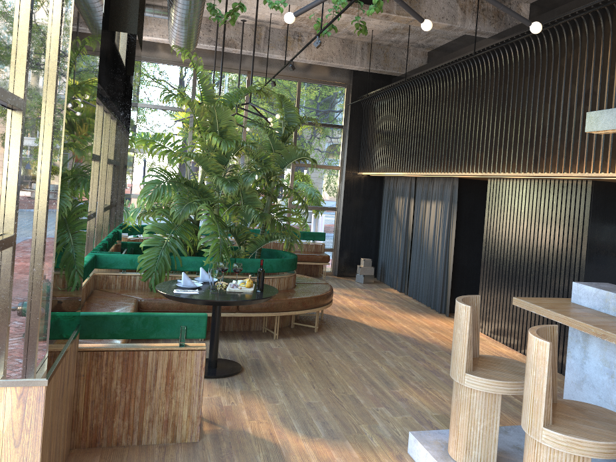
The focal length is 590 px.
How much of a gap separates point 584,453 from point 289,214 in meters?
9.02

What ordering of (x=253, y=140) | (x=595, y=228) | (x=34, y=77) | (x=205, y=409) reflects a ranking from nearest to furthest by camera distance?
(x=34, y=77) → (x=205, y=409) → (x=595, y=228) → (x=253, y=140)

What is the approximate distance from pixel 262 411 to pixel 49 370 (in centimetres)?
206

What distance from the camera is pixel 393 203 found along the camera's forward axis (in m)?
10.8

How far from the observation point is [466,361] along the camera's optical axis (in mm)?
3525

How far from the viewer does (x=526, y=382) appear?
291cm

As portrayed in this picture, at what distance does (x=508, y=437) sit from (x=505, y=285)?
334 centimetres

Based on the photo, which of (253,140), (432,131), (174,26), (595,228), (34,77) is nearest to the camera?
(34,77)

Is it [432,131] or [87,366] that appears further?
[432,131]

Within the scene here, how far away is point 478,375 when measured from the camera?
3.50 meters

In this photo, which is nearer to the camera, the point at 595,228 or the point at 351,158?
the point at 595,228

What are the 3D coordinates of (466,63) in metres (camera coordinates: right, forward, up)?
(1.98, 7.12, 2.09)

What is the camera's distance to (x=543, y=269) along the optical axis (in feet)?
21.0

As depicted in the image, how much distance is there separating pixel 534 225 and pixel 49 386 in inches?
208

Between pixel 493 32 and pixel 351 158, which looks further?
pixel 351 158

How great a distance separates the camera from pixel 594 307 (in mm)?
4015

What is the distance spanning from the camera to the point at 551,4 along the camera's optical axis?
7129mm

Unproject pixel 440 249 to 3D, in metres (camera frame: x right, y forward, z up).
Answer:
(2.00, 8.81, -0.28)

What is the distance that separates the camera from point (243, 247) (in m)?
7.59

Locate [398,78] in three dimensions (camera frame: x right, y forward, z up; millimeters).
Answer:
(1735, 11083, 2930)

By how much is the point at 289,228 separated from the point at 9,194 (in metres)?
5.73

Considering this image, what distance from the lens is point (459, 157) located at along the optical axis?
7.43m

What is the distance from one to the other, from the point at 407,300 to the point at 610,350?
5748 millimetres
